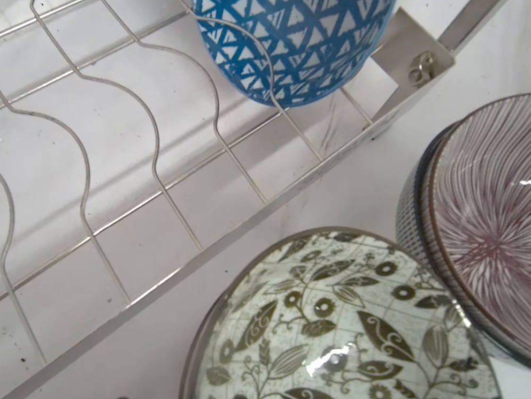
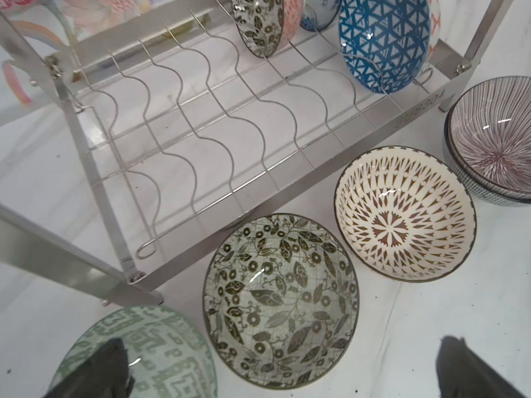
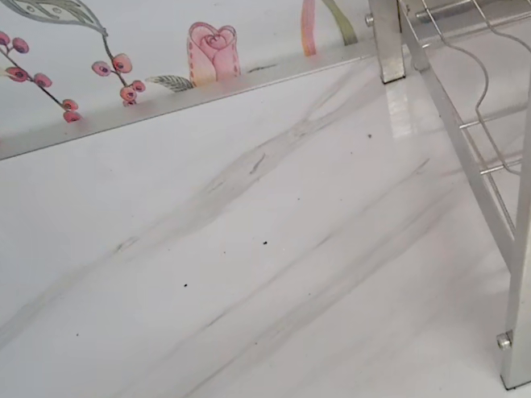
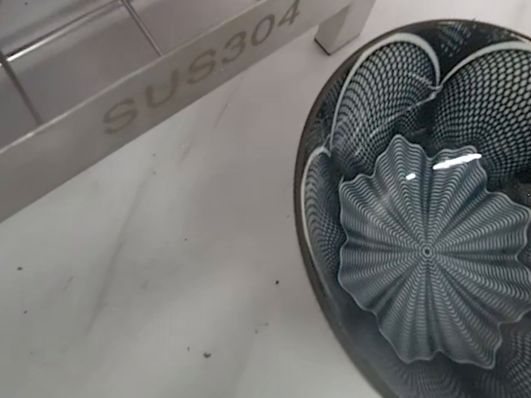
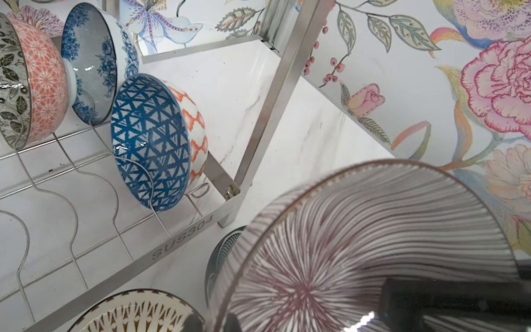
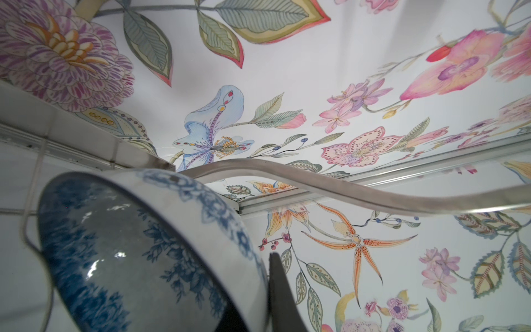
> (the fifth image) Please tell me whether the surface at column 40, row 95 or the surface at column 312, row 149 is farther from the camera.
the surface at column 312, row 149
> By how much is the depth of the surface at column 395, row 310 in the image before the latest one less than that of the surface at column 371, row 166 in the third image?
27.2 centimeters
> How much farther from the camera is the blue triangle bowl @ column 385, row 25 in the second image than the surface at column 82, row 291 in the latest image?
19.5 centimeters
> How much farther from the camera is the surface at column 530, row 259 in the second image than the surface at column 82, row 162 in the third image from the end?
14.2 centimeters
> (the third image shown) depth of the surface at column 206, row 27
52.3 centimeters
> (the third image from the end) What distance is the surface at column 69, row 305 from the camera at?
17.5 centimeters
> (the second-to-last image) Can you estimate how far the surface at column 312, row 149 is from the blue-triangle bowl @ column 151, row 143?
27.5 centimeters
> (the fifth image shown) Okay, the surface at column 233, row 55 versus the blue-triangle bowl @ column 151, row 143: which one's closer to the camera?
the blue-triangle bowl @ column 151, row 143
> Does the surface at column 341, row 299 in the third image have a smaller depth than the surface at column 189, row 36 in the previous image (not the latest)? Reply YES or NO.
YES
